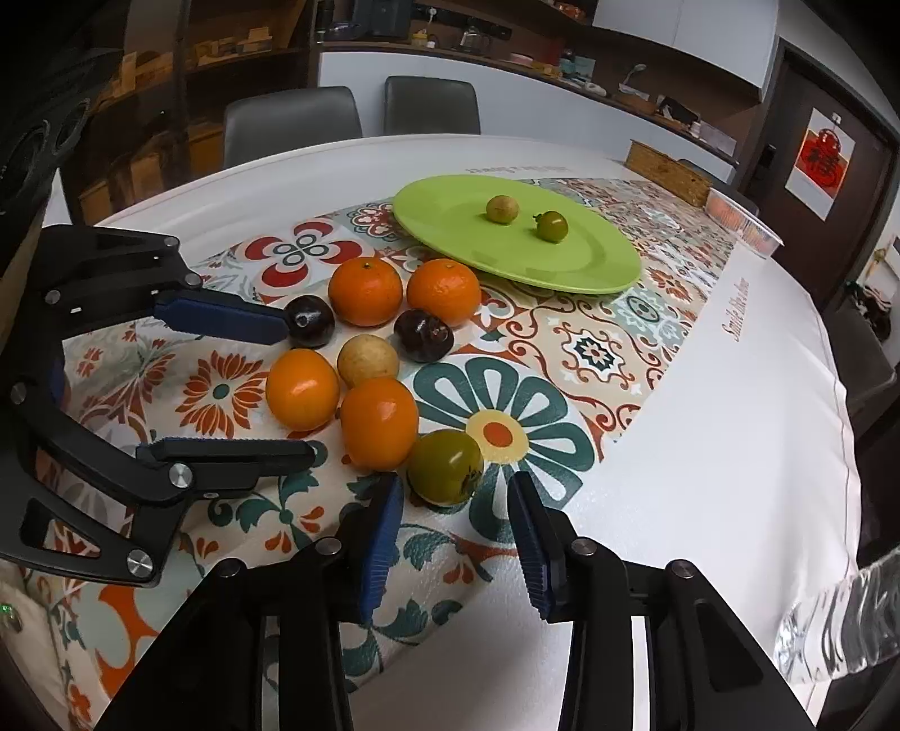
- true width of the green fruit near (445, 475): 0.026 metres
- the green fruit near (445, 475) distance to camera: 0.113 metres
